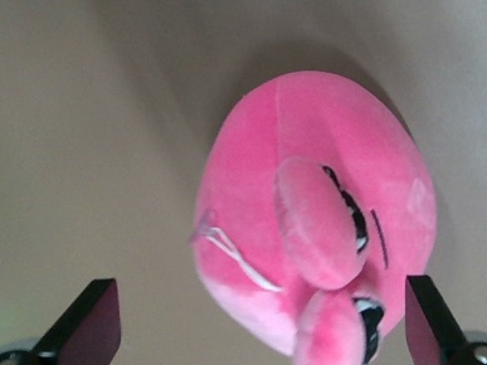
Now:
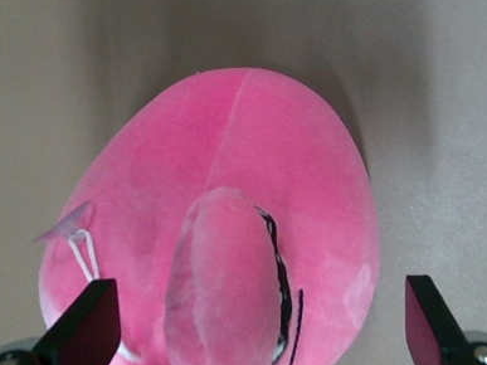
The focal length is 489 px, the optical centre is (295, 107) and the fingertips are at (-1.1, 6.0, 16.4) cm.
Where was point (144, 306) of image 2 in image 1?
[272, 255]
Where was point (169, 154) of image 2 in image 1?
[247, 156]
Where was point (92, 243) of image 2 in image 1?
[223, 233]
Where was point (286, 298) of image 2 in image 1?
[356, 212]
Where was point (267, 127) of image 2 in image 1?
[305, 112]
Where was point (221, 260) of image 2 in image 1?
[300, 194]
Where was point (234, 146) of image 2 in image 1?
[288, 133]
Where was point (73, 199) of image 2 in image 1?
[198, 211]
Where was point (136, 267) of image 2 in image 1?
[257, 234]
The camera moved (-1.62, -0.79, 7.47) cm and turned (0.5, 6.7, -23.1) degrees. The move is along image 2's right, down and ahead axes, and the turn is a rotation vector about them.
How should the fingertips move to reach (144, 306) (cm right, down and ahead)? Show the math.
Same point in image 1: (272, 255)
Lens distortion: small
Corrected for the turn = (272, 255) rotated by (-0.5, -6.7, 23.1) degrees = (157, 230)
Parallax in y = 230 − 306 = -76 px
Pixels from centre = 230 − 107 = 123 px
Depth = (focal length × move down − pixels from centre × move ahead) / parallax = (489 × (-0.79) − 123 × 7.47) / (-76) = (-386.31 − 918.81) / (-76) = -1305.12 / (-76) = 17.2 cm
Right of the camera = (x − centre x) × depth / focal length = (144 − 295) × 17.2 / 489 = -5.3 cm
Down from the camera = (y − centre y) × depth / focal length = (306 − 107) × 17.2 / 489 = 7.0 cm
Offset = (right, down, depth) − fingertips = (-5.3, 7.0, 17.2) − (-1.1, 6.0, 16.4) = (-4.2, 1.0, 0.8) cm
Between the fingers? maybe
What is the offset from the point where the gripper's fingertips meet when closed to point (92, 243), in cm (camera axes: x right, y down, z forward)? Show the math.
Same point in image 1: (223, 233)
Lens distortion: small
Corrected for the turn = (223, 233) rotated by (-0.5, -6.7, 23.1) degrees = (118, 190)
Parallax in y = 190 − 243 = -53 px
Pixels from centre = 190 − 107 = 83 px
Depth = (focal length × move down − pixels from centre × move ahead) / parallax = (489 × (-0.79) − 83 × 7.47) / (-53) = (-386.31 − 620.01) / (-53) = -1006.32 / (-53) = 19.0 cm
Right of the camera = (x − centre x) × depth / focal length = (92 − 295) × 19.0 / 489 = -7.9 cm
Down from the camera = (y − centre y) × depth / focal length = (243 − 107) × 19.0 / 489 = 5.3 cm
Offset = (right, down, depth) − fingertips = (-7.9, 5.3, 19.0) − (-1.1, 6.0, 16.4) = (-6.8, -0.7, 2.6) cm
Between the fingers? no
